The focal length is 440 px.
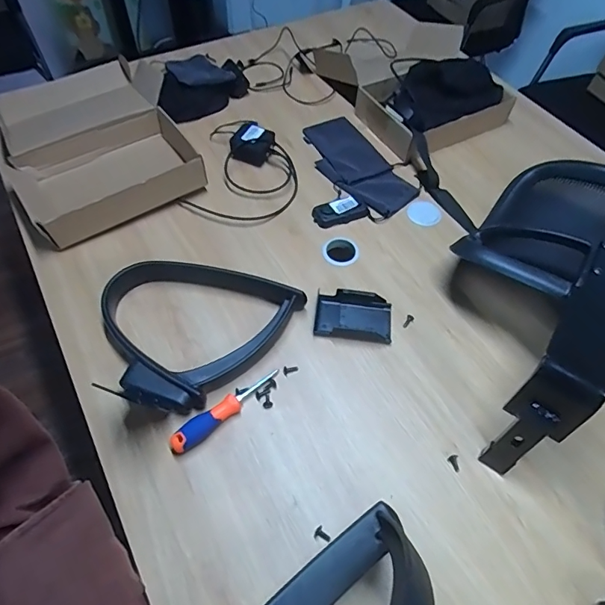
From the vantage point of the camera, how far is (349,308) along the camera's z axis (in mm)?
759

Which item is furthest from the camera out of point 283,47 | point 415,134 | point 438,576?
point 283,47

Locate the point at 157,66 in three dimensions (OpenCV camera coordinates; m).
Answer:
(-0.391, -0.635, 1.191)

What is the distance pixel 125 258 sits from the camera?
32.93 inches

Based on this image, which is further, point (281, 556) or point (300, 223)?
point (300, 223)

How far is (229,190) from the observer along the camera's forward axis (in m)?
0.910

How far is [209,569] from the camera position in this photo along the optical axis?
1.759ft

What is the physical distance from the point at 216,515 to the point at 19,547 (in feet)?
1.064

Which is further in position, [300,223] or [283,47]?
[283,47]

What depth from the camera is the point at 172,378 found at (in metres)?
0.644

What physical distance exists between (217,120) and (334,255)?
49.9 centimetres

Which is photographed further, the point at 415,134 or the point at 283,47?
the point at 283,47

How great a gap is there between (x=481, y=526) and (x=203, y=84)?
3.497ft

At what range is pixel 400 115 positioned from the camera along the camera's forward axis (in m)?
1.046

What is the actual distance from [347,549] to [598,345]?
1.259 feet

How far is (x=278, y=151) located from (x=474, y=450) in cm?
71.5

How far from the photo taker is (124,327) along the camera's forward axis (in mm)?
735

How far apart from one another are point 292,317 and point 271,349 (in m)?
0.066

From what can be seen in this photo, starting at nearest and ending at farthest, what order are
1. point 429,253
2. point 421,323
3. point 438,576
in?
1. point 438,576
2. point 421,323
3. point 429,253

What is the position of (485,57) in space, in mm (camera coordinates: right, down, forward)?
(890, -1196, 2154)

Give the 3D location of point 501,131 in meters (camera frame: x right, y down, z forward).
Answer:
(0.489, -0.421, 1.086)

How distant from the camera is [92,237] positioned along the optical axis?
2.735 feet

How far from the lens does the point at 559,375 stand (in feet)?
1.693
